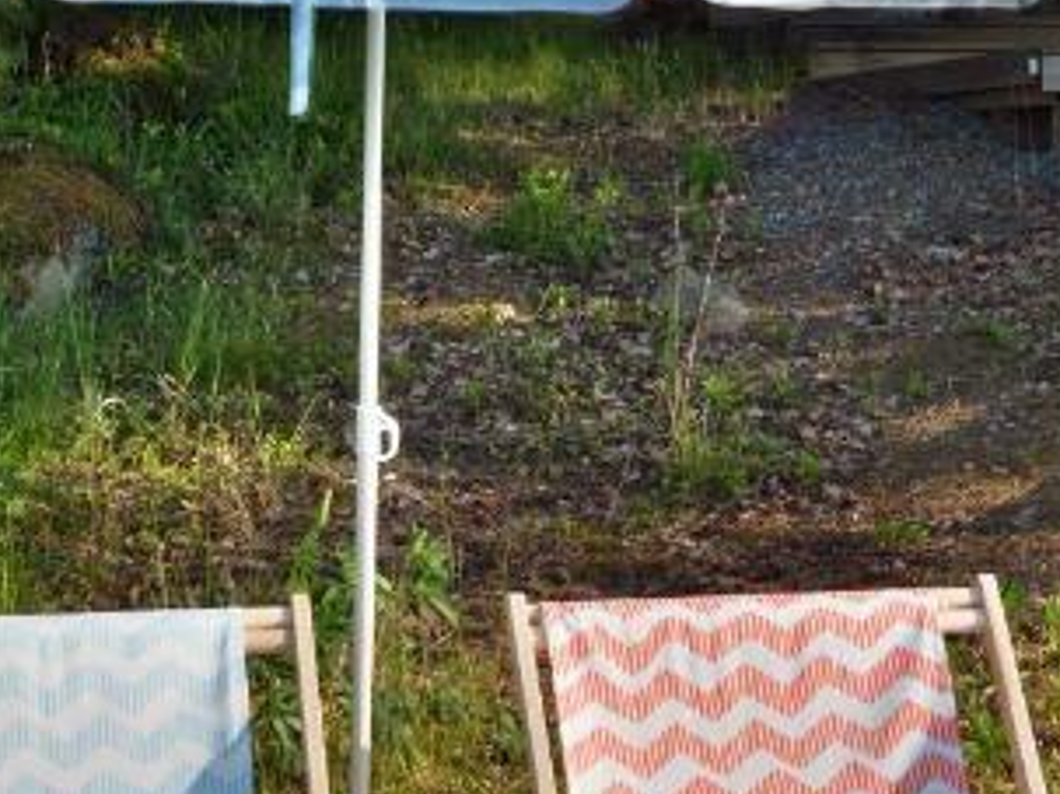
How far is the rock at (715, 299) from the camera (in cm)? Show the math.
Edges: (665, 286), (753, 313)
True size ≈ 24.9 cm
Size in the image = √((753 − 665)² + (313 − 286)²) = 92 px
Focal length ≈ 3220 px
Depth = focal length × true size ÷ size in the image = 3220 × 24.9 ÷ 92 = 871.5 cm
